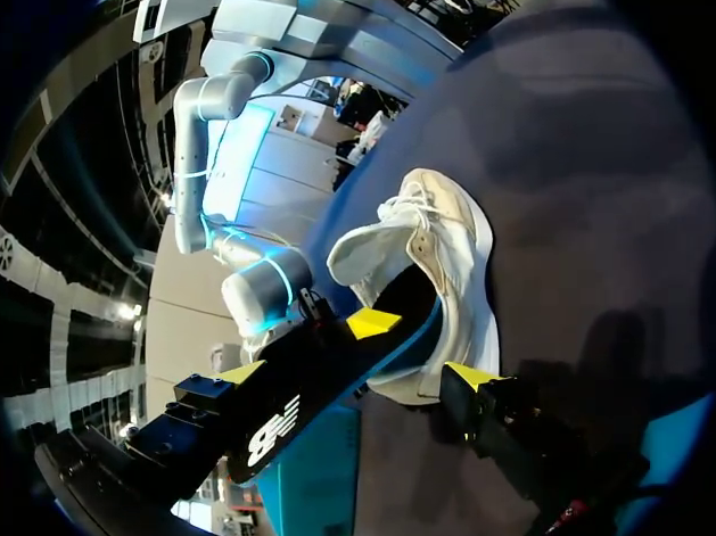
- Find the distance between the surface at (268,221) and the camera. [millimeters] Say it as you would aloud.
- two thousand two hundred twenty-two millimetres
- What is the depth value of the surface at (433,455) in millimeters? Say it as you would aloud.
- two hundred ten millimetres
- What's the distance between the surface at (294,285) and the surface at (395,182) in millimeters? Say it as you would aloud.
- two hundred seventy-six millimetres
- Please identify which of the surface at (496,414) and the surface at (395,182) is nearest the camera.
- the surface at (496,414)
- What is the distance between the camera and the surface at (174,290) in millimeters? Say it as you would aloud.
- one thousand seven hundred twenty-one millimetres
